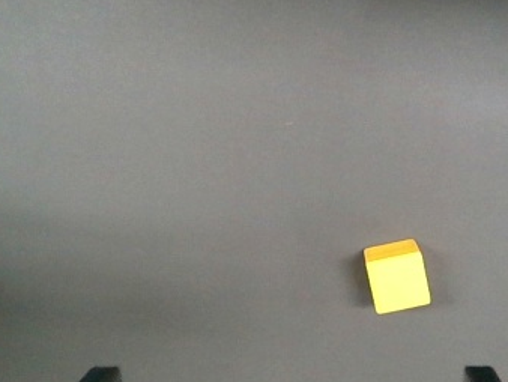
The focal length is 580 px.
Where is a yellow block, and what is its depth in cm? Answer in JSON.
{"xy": [399, 278], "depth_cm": 51.8}
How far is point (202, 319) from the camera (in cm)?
57.9
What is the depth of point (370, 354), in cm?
58.2
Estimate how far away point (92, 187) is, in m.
0.561
